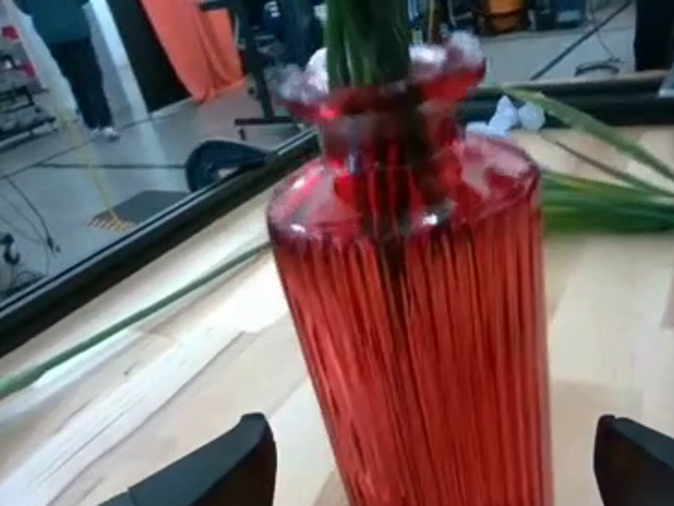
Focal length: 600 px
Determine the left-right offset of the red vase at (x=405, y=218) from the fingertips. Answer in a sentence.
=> The left/right displacement of the red vase relative to the tool tip is 7 mm to the left.
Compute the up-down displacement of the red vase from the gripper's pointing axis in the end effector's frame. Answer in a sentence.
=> To bring the jaws onto the red vase vertically in the wrist view, the gripper should travel 41 mm up.
